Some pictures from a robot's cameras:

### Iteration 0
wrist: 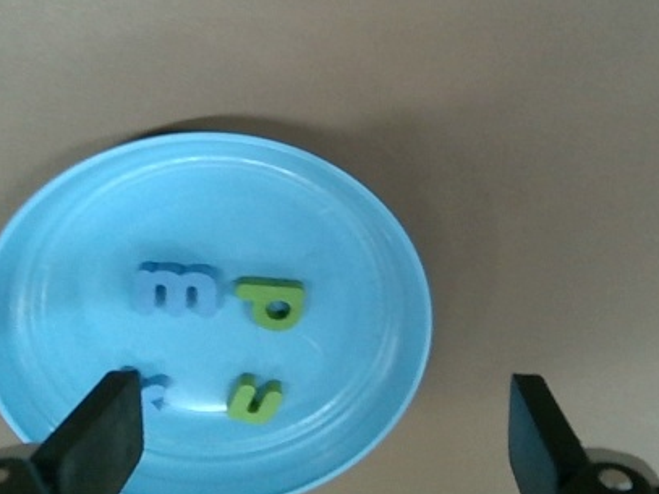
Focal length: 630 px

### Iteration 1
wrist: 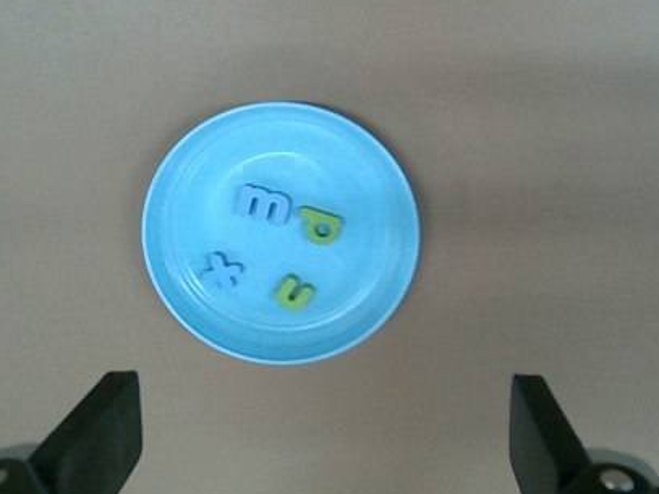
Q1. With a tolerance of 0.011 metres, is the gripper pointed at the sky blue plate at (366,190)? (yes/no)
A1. no

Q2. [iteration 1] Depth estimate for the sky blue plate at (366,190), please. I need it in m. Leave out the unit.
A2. 0.471


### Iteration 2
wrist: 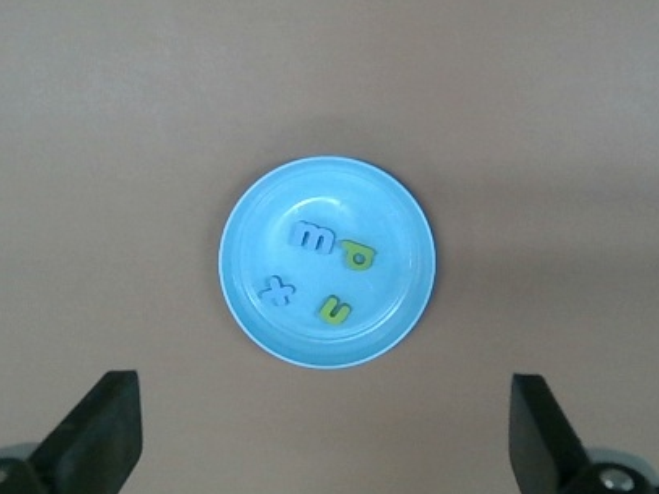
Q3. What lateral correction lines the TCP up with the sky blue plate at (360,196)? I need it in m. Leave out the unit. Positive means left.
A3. -0.005

